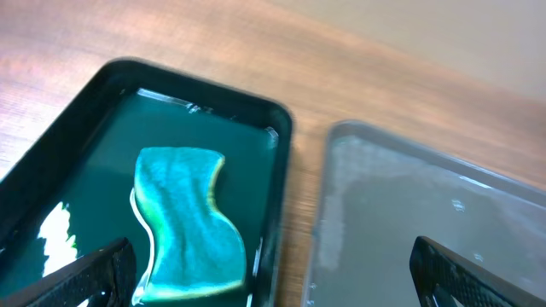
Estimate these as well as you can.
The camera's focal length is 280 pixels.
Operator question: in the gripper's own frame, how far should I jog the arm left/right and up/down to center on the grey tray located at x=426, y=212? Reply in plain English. In gripper coordinates, pointing the fingers straight at the grey tray located at x=426, y=212 calls for a shift of 17.1 cm right and 12.0 cm down.
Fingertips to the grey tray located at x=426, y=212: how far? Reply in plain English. The distance from the fingertips to the grey tray located at x=426, y=212 is 27.3 cm.
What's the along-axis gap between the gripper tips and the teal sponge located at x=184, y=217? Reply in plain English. The forward distance from the fingertips along the gripper's axis to the teal sponge located at x=184, y=217 is 9.1 cm.
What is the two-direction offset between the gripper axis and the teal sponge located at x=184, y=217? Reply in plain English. The sideways and vertical offset from the gripper's axis to the teal sponge located at x=184, y=217 is 6.4 cm left and 5.8 cm down.
